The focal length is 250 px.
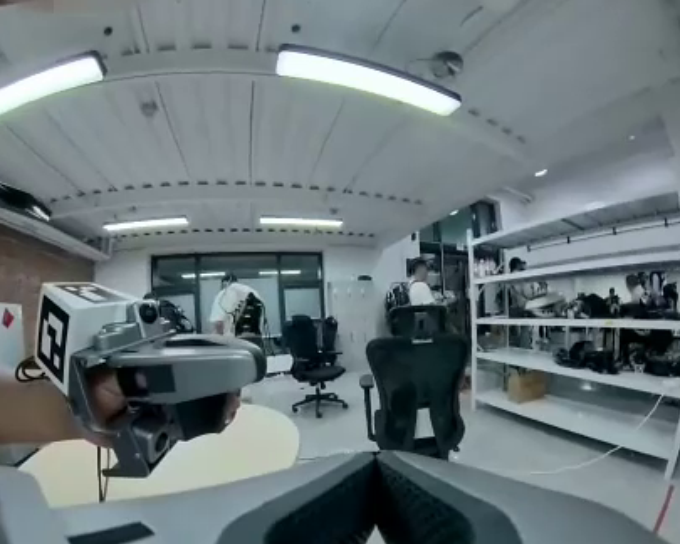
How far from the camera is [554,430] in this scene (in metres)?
1.525

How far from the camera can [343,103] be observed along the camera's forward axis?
214.6 centimetres

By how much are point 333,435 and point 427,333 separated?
1723 mm

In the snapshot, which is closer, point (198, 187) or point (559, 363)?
point (559, 363)

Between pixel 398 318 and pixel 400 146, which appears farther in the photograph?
pixel 400 146

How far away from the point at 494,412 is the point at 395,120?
3227mm

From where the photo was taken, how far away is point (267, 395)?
141.73 inches

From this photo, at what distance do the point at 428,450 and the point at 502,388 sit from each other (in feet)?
6.821

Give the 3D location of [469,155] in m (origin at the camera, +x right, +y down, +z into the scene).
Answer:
(1.489, -1.465, 2.797)

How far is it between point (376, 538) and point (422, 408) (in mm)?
758

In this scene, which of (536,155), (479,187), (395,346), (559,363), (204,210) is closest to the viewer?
(395,346)

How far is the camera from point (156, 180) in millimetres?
2946

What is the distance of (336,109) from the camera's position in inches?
87.46

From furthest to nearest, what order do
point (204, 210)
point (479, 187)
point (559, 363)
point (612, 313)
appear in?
point (204, 210)
point (479, 187)
point (559, 363)
point (612, 313)

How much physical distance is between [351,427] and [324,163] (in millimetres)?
3023

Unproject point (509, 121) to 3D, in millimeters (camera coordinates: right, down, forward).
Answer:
(1610, -1596, 2138)

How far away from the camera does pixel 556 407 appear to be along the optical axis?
5.551 ft

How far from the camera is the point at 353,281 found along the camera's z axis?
535.1cm

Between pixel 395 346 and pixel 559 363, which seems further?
pixel 559 363

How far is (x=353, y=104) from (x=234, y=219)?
121.38 inches

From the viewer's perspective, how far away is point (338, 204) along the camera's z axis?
395.3 cm

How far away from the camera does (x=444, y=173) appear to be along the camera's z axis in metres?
3.268

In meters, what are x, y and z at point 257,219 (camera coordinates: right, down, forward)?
(-1.471, -0.966, 4.620)
